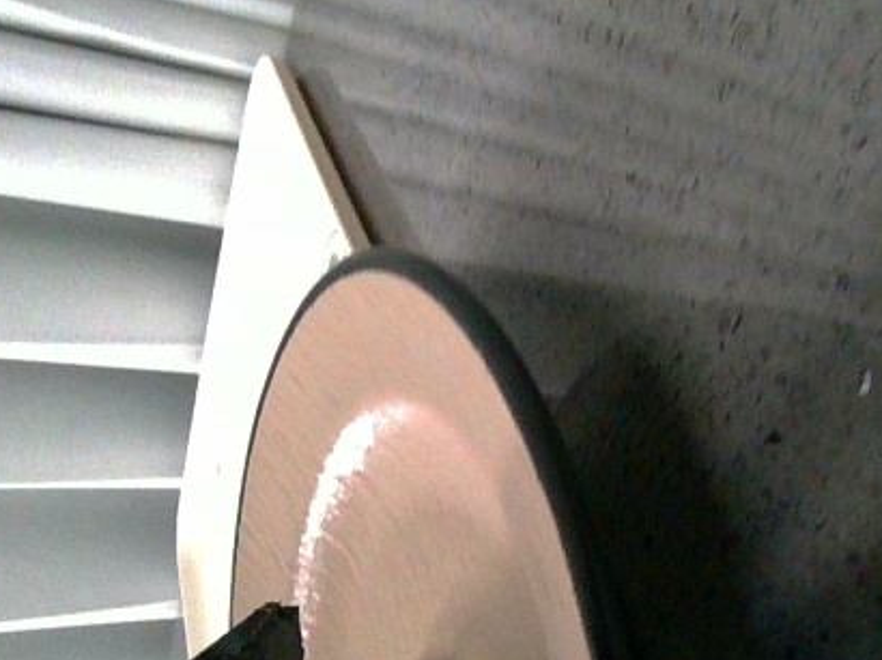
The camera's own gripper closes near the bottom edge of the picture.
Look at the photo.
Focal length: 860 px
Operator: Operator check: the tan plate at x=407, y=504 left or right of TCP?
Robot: That's left.
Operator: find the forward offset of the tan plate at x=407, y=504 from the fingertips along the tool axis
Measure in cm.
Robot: The tan plate at x=407, y=504: 10.5 cm.
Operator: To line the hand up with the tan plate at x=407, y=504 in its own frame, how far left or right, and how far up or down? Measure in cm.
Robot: Move the gripper 4.6 cm left and 5.4 cm down.
